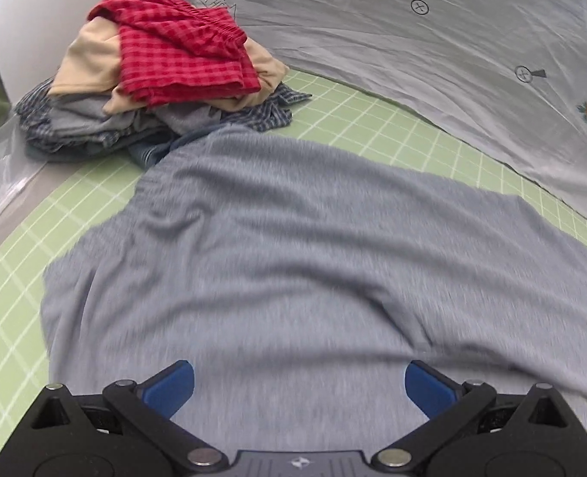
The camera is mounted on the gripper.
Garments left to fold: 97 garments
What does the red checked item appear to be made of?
Woven fabric
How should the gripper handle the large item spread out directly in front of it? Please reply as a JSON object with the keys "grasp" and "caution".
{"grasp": "Pinch a raised fold or a free edge between the two fingers and lift slowly.", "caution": "Avoid dragging it into the neighbouring stack."}
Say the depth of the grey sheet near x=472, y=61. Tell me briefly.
The grey sheet near x=472, y=61 sits about 0.404 m away.
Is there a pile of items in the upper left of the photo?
Yes, there is.
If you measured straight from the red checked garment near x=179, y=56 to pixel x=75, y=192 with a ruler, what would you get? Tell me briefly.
Straight line: 0.199 m.
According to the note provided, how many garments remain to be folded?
There are 97 garments left to fold.
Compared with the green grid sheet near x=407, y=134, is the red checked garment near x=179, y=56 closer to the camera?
Yes.
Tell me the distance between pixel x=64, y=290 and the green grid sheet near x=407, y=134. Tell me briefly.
Around 0.466 m, point to point.
